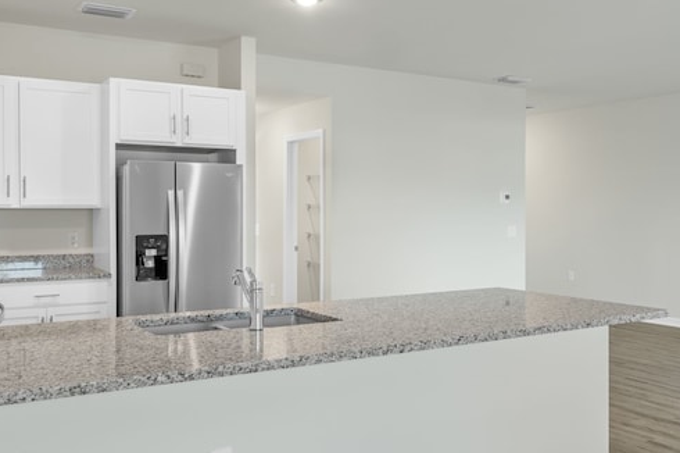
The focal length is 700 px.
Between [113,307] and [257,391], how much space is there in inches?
97.1

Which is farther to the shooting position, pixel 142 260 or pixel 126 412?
pixel 142 260

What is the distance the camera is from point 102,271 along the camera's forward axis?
4544mm

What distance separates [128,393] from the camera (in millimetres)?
2035

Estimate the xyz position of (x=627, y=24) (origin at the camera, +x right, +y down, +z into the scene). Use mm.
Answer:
(1965, -1378, 4729)

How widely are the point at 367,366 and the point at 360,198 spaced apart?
3958mm

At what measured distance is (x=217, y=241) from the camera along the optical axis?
4618 mm

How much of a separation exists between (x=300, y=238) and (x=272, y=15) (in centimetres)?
344

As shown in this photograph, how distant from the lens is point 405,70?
642 centimetres

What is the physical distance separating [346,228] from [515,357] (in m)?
3.53

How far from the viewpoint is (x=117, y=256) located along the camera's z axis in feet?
14.7

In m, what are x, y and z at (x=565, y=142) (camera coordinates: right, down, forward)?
(2.89, -1.08, 8.93)

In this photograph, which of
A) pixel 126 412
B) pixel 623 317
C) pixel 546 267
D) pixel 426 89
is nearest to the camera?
pixel 126 412

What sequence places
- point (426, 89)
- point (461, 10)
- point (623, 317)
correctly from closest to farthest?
point (623, 317) → point (461, 10) → point (426, 89)

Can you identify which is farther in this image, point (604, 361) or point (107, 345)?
point (604, 361)

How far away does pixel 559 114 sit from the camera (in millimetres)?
9022

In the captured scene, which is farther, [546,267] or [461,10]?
[546,267]

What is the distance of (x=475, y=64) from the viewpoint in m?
6.13

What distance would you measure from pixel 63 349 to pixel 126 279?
2344 millimetres

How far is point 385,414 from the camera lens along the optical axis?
2537mm

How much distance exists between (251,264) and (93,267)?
115cm

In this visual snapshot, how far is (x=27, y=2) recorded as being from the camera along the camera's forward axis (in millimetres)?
4217

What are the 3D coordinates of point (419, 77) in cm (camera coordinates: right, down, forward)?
(77, -144, 670)
